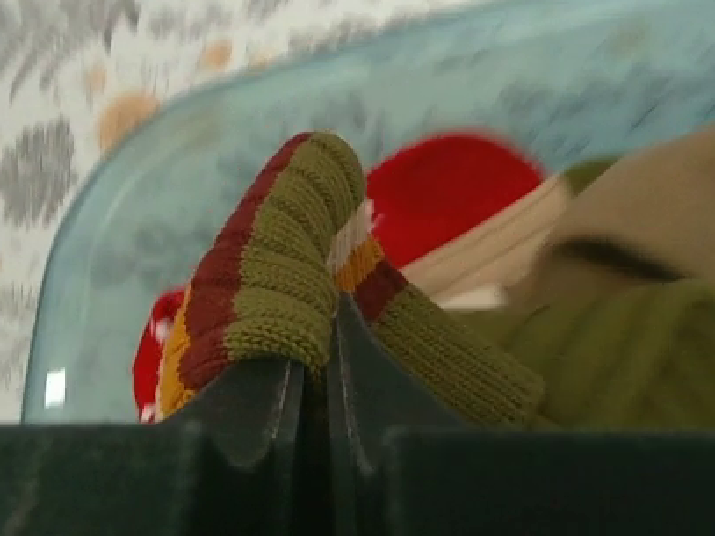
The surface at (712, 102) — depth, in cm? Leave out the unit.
26
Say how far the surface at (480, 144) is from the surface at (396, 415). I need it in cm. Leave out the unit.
18
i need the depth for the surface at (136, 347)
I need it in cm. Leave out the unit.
24
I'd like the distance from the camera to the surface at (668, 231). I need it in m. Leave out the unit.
0.17
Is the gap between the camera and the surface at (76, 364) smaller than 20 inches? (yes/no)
yes
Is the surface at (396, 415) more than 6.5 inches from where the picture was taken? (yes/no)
no
